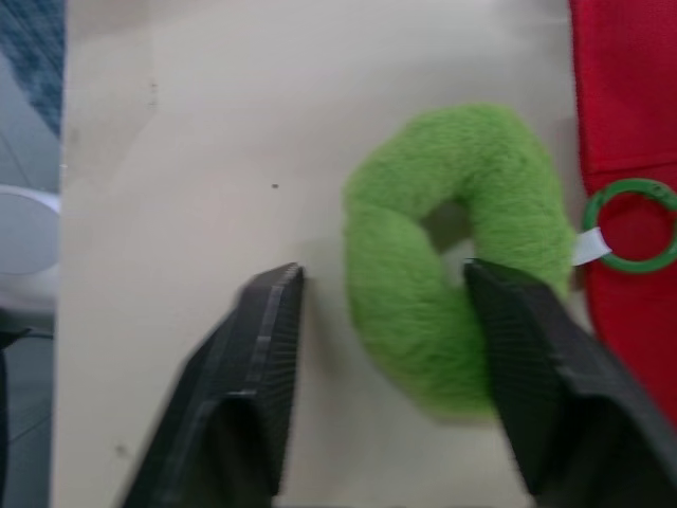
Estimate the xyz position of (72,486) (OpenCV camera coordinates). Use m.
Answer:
(-0.056, 0.049, 0.085)

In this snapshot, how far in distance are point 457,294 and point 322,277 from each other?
32 millimetres

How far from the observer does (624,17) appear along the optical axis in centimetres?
11.5

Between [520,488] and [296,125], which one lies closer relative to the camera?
[520,488]

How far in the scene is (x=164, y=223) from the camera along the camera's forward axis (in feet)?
0.363

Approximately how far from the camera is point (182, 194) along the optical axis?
0.114 m

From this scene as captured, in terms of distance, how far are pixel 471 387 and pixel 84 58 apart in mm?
156

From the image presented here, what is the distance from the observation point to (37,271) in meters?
0.249

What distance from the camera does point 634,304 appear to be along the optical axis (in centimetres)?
10.0

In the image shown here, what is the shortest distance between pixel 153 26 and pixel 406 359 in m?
0.140

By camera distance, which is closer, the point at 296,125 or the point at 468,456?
the point at 468,456

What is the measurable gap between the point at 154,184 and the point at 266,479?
8.3cm

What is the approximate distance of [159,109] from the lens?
0.128 metres

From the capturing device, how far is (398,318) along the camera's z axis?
0.090 metres

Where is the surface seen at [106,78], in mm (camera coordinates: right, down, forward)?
(-76, -57, 134)

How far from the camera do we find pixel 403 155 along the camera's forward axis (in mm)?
101

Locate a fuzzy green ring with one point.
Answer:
[454,255]

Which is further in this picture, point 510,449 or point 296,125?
point 296,125
